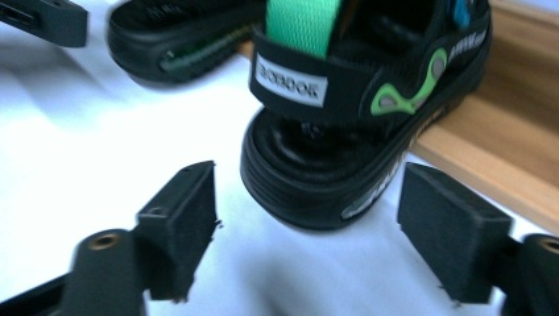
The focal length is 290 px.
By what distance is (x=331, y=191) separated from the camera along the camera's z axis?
0.116m

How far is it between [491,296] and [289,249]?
0.076 metres

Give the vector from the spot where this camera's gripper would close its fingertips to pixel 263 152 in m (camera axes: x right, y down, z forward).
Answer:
(-0.016, -0.009, 0.013)

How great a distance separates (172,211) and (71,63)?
21.4 centimetres

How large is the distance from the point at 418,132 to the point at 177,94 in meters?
0.151

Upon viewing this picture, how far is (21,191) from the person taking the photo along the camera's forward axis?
14.7cm

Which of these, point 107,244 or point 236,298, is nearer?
point 107,244

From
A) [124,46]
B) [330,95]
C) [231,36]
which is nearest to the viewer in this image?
[330,95]

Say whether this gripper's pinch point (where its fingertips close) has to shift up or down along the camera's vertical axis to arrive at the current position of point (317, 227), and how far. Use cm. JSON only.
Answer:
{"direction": "down", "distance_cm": 2.4}

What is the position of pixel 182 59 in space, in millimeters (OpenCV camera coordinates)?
(-62, -64, 185)

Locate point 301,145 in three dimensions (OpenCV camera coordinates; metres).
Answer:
(0.010, -0.005, 0.125)

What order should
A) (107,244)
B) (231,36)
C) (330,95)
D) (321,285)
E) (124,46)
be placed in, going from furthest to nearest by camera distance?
1. (231,36)
2. (124,46)
3. (321,285)
4. (330,95)
5. (107,244)

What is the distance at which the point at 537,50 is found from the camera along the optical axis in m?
0.221

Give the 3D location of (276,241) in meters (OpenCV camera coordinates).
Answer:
(-0.001, 0.038, 0.131)

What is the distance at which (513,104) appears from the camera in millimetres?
183

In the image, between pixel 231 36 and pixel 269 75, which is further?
pixel 231 36

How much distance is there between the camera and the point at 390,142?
0.424ft

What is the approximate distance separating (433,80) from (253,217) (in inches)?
4.01

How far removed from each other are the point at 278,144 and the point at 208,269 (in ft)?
0.204

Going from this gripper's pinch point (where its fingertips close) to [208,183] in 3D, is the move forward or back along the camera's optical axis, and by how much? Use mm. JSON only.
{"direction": "back", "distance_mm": 25}

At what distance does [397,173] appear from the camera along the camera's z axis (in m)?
0.154

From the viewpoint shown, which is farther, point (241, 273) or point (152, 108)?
point (152, 108)

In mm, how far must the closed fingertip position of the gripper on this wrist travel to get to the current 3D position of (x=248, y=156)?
29

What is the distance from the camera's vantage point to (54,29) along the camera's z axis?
14.9 cm

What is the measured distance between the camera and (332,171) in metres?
0.119

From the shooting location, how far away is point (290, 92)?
99 millimetres

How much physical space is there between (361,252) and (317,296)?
0.029 m
